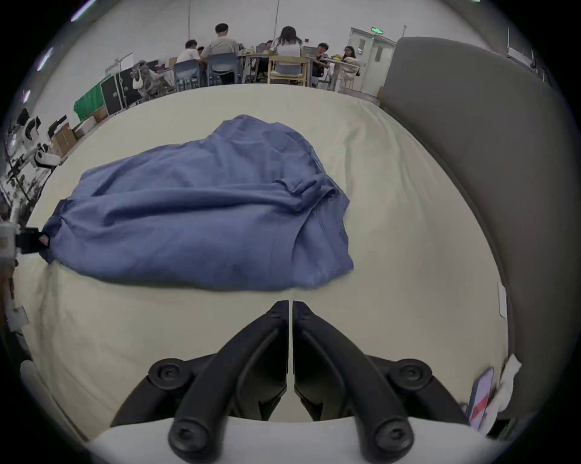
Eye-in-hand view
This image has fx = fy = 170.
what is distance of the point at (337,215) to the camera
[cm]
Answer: 21
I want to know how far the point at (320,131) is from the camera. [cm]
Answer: 35
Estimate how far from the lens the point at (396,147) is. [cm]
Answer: 37
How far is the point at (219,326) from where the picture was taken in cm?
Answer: 14
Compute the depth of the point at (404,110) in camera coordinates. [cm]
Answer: 55
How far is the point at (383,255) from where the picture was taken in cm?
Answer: 19
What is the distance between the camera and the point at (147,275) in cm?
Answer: 14
